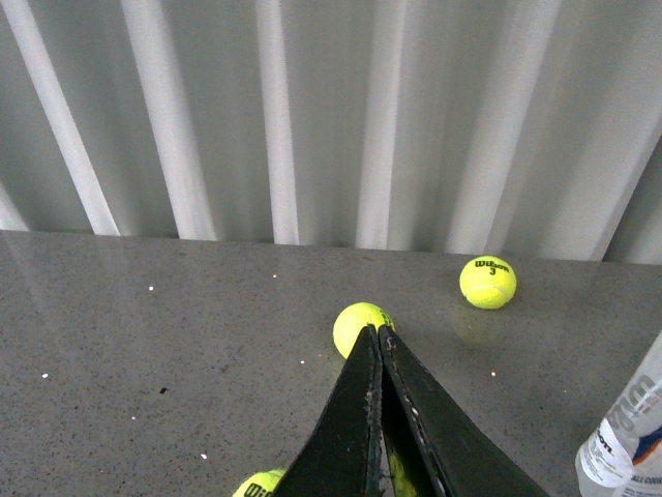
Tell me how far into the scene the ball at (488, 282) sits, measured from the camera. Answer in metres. 0.513 m
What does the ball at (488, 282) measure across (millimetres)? 69 mm
